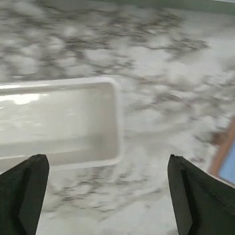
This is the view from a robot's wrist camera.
| the white tray at (37, 125) left/right of gripper | left |
| lens-to-white tray at (37, 125) distance (metres) | 0.32 |
